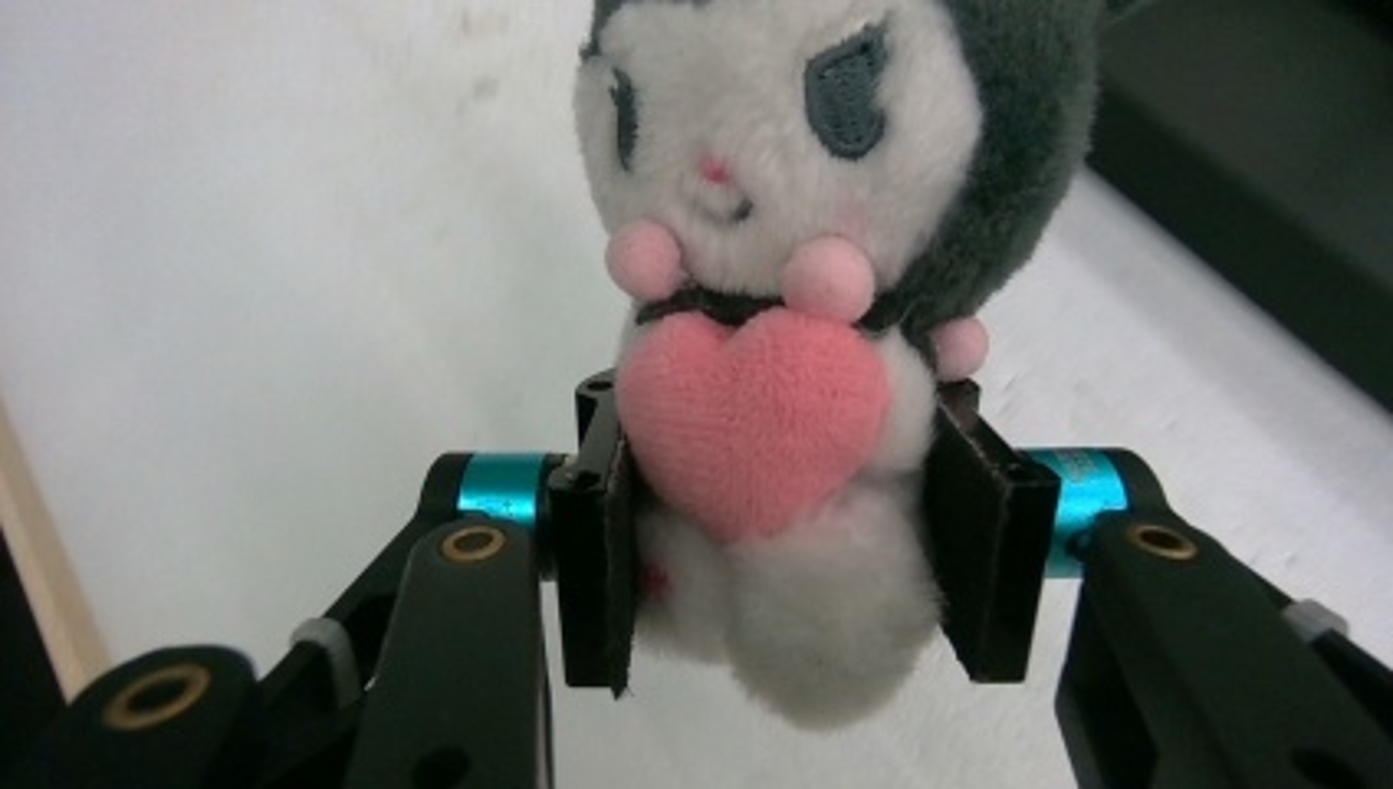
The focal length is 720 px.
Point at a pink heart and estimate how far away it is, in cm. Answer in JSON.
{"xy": [750, 402], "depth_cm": 7.6}
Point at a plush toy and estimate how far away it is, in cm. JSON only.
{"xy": [832, 139], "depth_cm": 7.2}
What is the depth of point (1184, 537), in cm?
6.7
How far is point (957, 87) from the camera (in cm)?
6.9
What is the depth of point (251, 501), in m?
0.182
